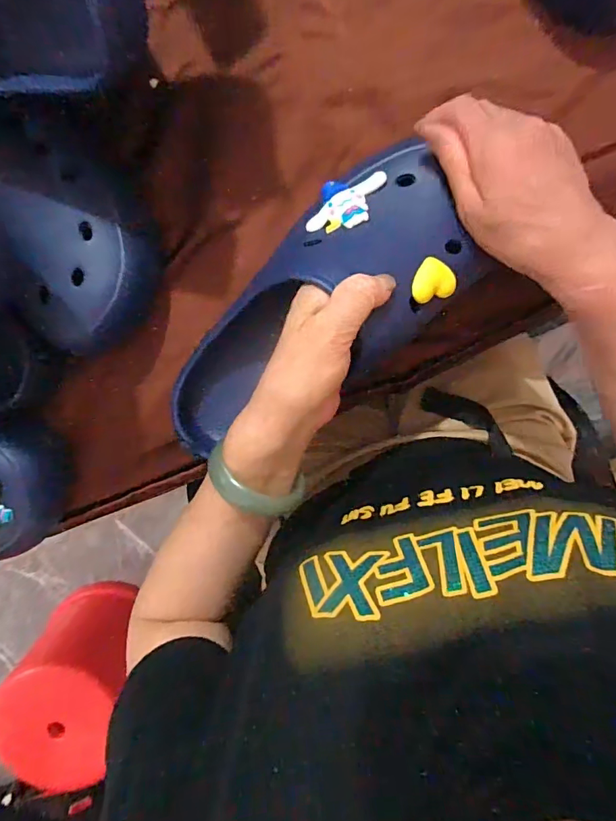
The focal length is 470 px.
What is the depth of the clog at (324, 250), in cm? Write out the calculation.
Opposite edges: (175, 433), (451, 192)
Physical size ~ 25.0 cm
Size in pixels = sqrt((451 - 175)**2 + (433 - 192)**2) = 366 px
Depth = focal length * physical size / size in pixels = 470 * 25.0 / 366 = 32.1 cm
